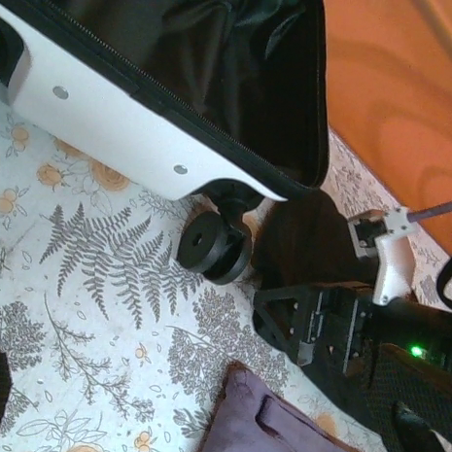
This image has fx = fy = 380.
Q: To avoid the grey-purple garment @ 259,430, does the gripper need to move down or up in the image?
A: Up.
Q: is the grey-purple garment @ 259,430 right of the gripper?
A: Yes.
